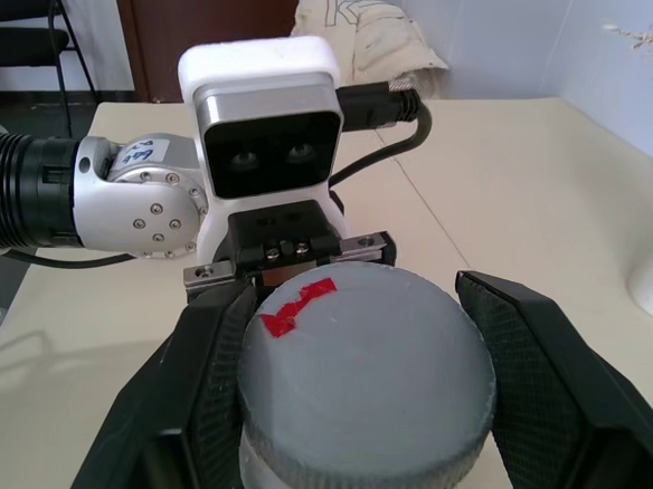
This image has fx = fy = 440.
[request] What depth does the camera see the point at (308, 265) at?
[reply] approx. 0.149 metres
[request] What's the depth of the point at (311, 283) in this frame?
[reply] approx. 0.093 metres
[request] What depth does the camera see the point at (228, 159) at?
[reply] approx. 0.134 metres
